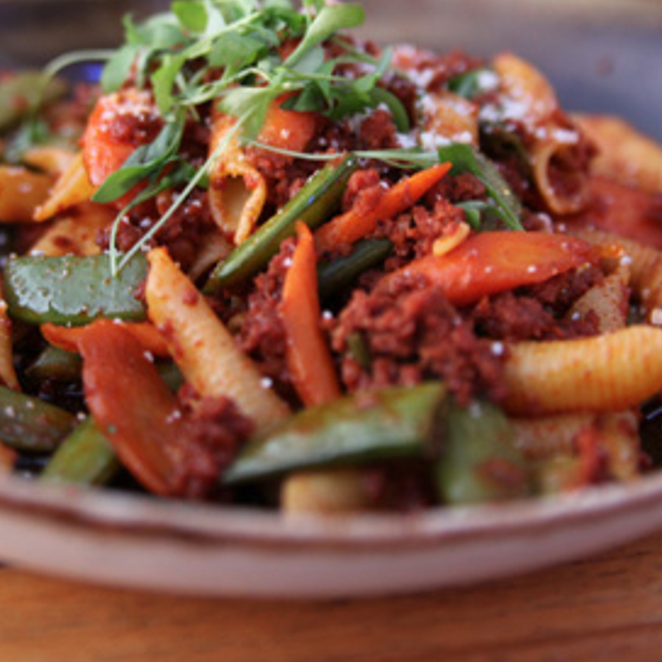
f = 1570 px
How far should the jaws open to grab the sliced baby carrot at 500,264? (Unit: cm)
1 cm
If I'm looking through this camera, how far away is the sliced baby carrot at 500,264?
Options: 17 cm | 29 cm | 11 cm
29 cm
